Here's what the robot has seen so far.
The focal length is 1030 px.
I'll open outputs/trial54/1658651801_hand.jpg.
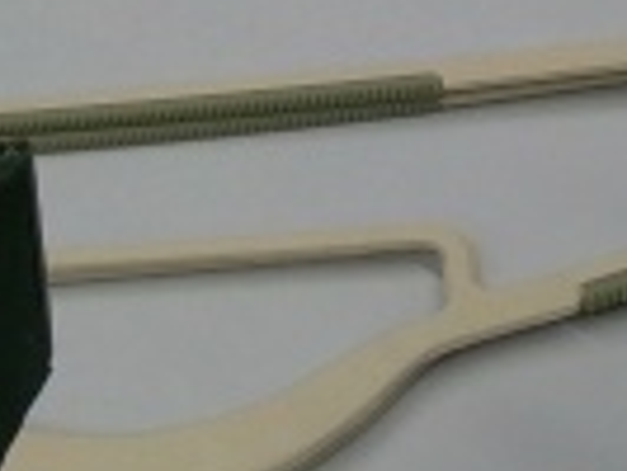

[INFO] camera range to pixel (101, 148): 28.8 cm.
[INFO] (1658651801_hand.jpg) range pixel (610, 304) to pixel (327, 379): 6.5 cm.
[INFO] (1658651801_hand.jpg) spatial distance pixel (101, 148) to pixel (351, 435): 11.7 cm.
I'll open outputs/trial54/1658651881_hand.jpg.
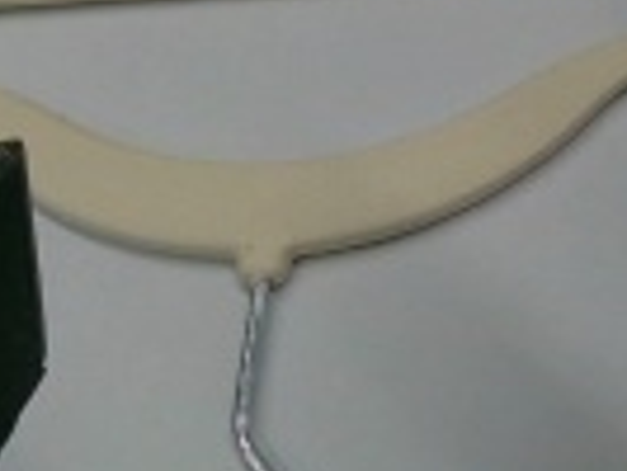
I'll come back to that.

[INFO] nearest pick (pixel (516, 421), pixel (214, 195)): Pixel (516, 421).
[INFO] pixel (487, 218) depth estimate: 17.0 cm.
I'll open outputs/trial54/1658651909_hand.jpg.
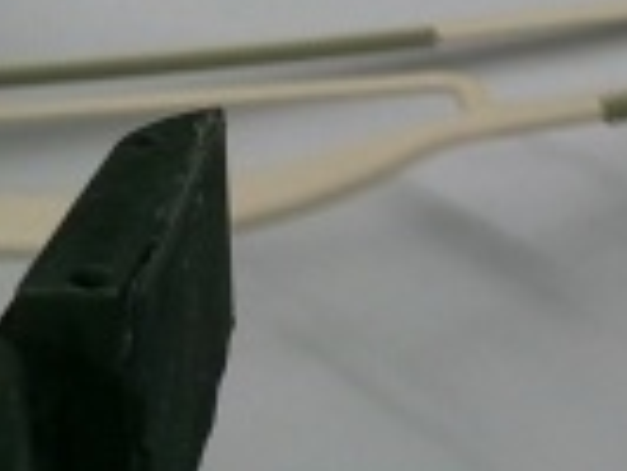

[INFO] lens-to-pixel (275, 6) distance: 30.8 cm.
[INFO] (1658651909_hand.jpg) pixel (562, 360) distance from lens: 21.9 cm.
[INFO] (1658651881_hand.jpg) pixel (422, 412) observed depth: 15.5 cm.
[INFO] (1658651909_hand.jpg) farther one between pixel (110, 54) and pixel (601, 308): Pixel (110, 54).
